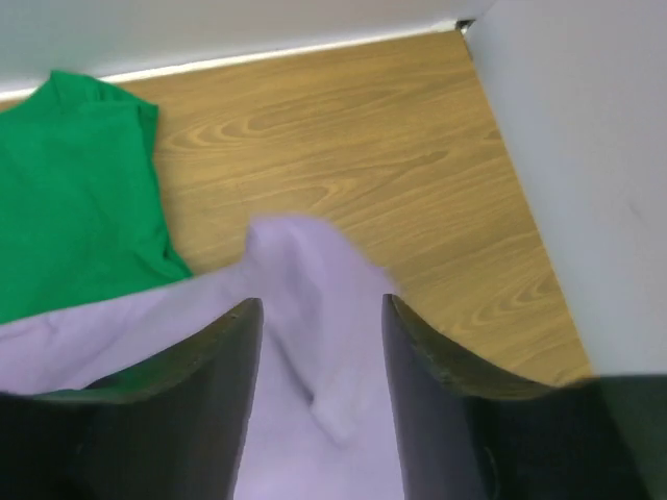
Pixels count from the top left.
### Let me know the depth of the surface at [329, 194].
0.376 m

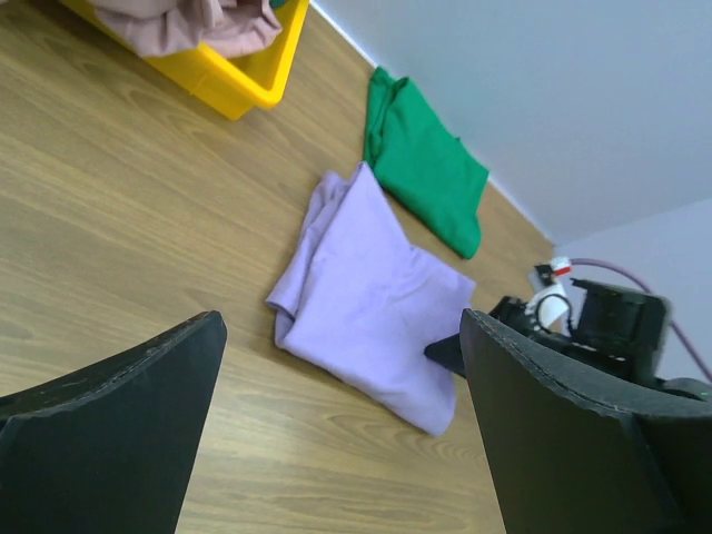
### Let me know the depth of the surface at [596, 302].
0.400 m

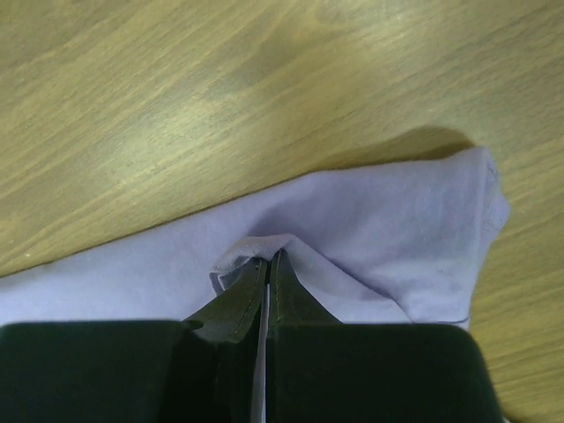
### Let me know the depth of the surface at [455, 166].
0.140 m

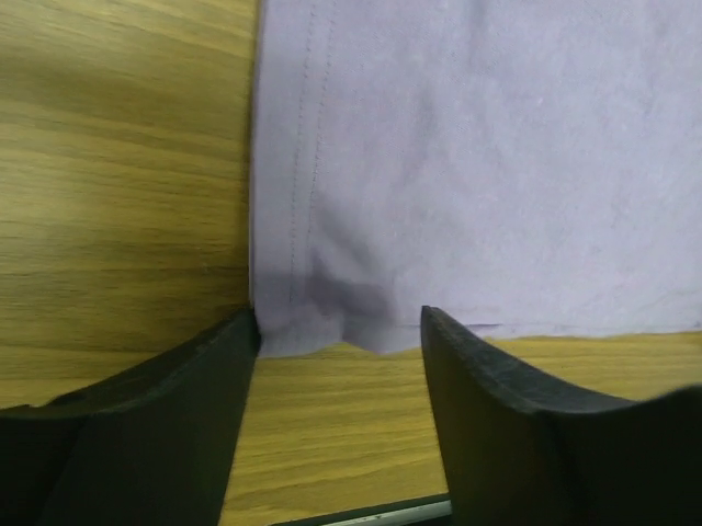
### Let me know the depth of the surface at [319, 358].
0.169 m

